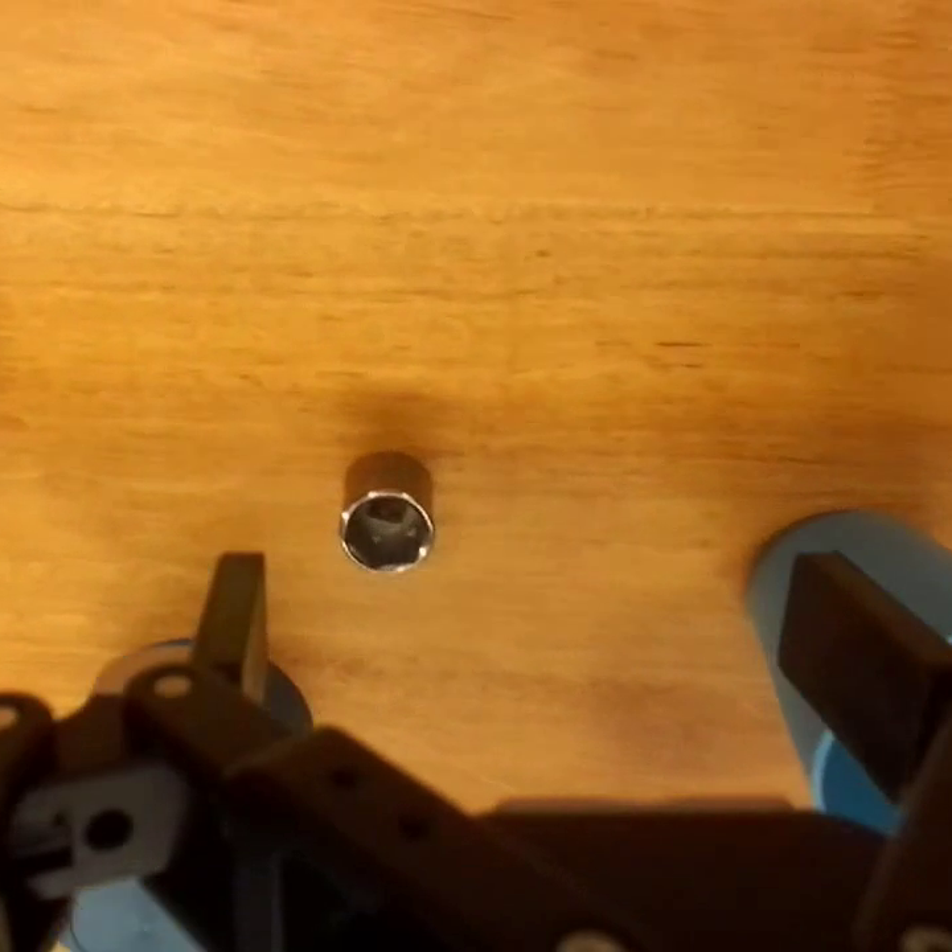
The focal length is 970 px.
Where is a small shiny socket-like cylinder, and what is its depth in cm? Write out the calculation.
Pixel: (386, 512)
Edges: (388, 452), (388, 571)
Apparent size = 571 − 452 = 119 px
Actual size ≈ 3.6 cm
Distance from the camera = focal length × actual size / apparent size = 970 × 3.6 / 119 = 29.3 cm
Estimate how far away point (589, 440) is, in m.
0.289
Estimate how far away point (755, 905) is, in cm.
8.3
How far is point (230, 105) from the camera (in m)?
0.257
